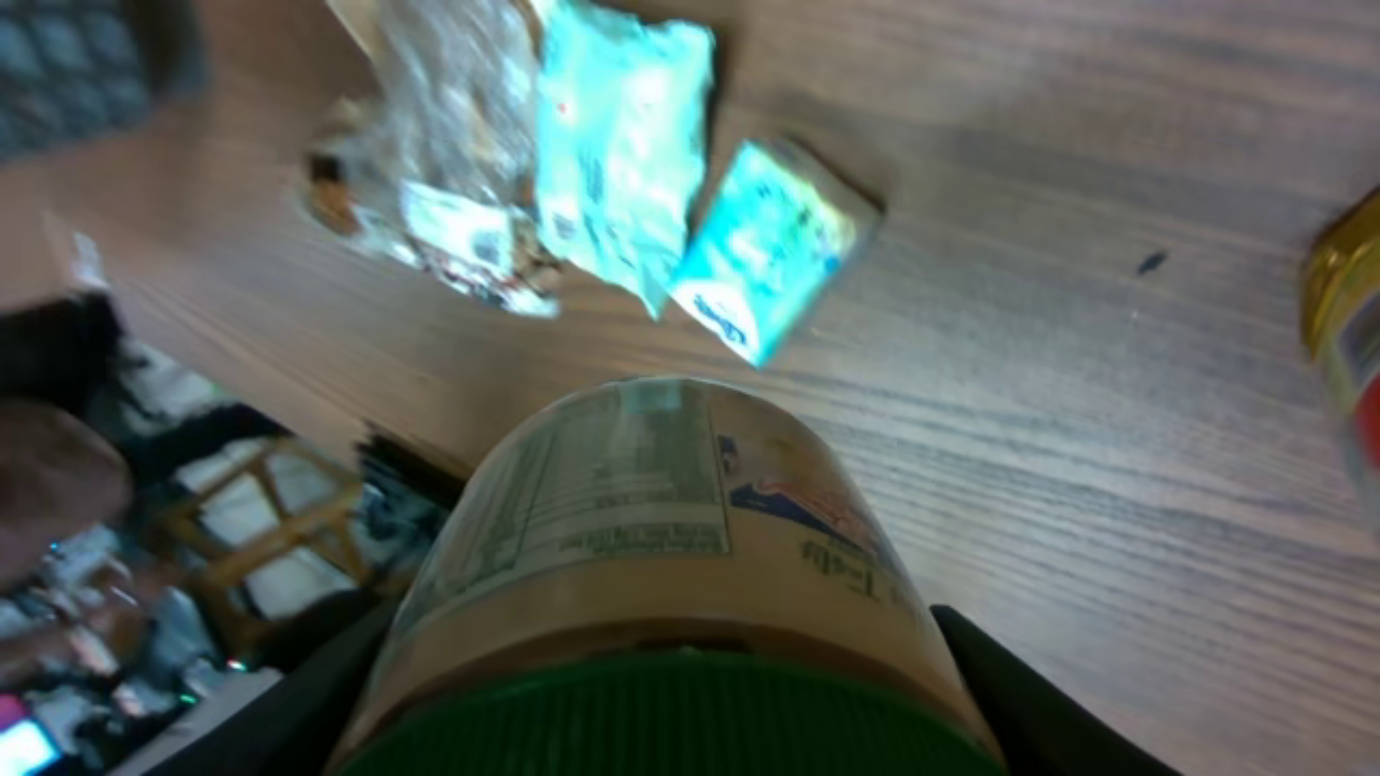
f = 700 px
Operator: to bring the green lid to the pale teal packet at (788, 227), closer to camera or farther from camera?
Robot: farther
Operator: From the pale teal packet, is the green lid down or up in the frame?
Robot: down
Operator: is a 3 cm opening between the fingers wide enough for the pale teal packet? Reply YES or NO.
Robot: NO.
